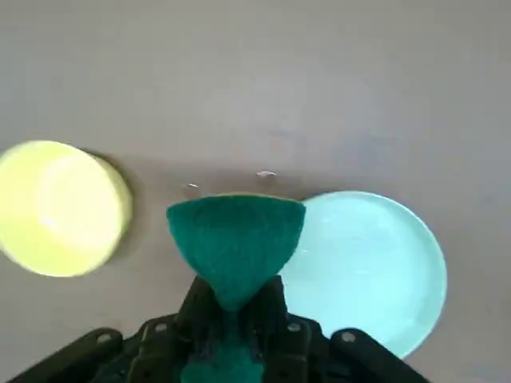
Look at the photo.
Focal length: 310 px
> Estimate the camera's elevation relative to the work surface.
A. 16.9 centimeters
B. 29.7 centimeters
B.
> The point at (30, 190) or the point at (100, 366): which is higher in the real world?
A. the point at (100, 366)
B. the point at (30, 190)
A.
